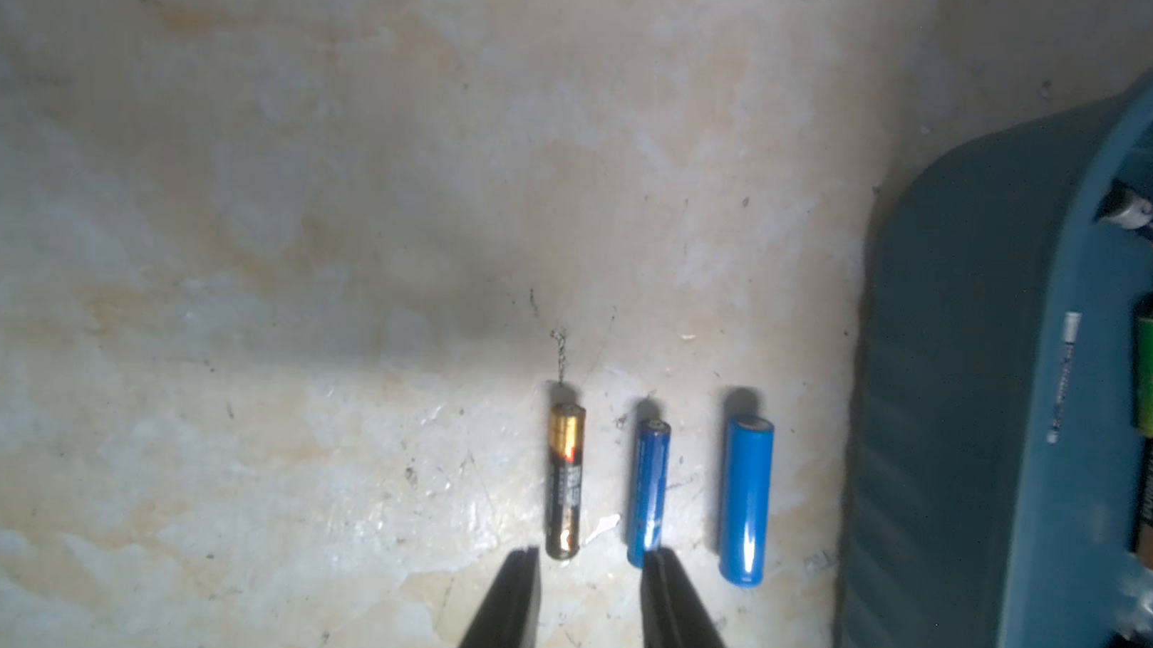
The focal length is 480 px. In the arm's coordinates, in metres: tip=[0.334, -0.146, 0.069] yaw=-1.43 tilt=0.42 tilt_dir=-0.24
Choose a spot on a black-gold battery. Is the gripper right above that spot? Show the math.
Black-gold battery: at (565, 416)
Going straight down, the gripper lands at: (581, 469)
Gap right in the image ~ -0.005 m
Gap up in the image ~ 0.015 m
Image right, in the arm's axes = (cos(yaw), sin(yaw)) = (cos(-1.43), sin(-1.43)) = (0.140, -0.990)
Image up, in the arm's axes = (-sin(yaw), cos(yaw)) = (0.990, 0.140)
Move = gap right * image right + gap up * image up = -0.005 * (0.140, -0.990) + 0.015 * (0.990, 0.140) = (0.014, 0.007) m
Target = tip + move = (0.334, -0.146) + (0.014, 0.007) = (0.348, -0.139) m
Distance to move = sqrt(0.014**2 + 0.007**2) = 0.016 m
Lined up (within 0.02 m)? 0.016 < 0.02, so yes
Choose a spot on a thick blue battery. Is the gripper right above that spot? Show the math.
Thick blue battery: at (750, 431)
Going straight down, the gripper lands at: (581, 469)
Gap right in the image ~ 0.051 m
Gap up in the image ~ 0.009 m
Image right, in the arm's axes = (cos(yaw), sin(yaw)) = (cos(-1.43), sin(-1.43)) = (0.140, -0.990)
Image up, in the arm's axes = (-sin(yaw), cos(yaw)) = (0.990, 0.140)
Move = gap right * image right + gap up * image up = 0.051 * (0.140, -0.990) + 0.009 * (0.990, 0.140) = (0.016, -0.049) m
Target = tip + move = (0.334, -0.146) + (0.016, -0.049) = (0.350, -0.195) m
Distance to move = sqrt(0.016**2 + (-0.049)**2) = 0.052 m
Lined up (within 0.02 m)? 0.052 >= 0.02, so no
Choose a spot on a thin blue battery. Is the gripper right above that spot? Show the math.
Thin blue battery: at (655, 434)
Going straight down, the gripper lands at: (581, 469)
Gap right in the image ~ 0.021 m
Gap up in the image ~ 0.009 m
Image right, in the arm's axes = (cos(yaw), sin(yaw)) = (cos(-1.43), sin(-1.43)) = (0.140, -0.990)
Image up, in the arm's axes = (-sin(yaw), cos(yaw)) = (0.990, 0.140)
Move = gap right * image right + gap up * image up = 0.021 * (0.140, -0.990) + 0.009 * (0.990, 0.140) = (0.012, -0.020) m
Target = tip + move = (0.334, -0.146) + (0.012, -0.020) = (0.346, -0.166) m
Distance to move = sqrt(0.012**2 + (-0.020)**2) = 0.023 m
Lined up (within 0.02 m)? 0.023 >= 0.02, so no
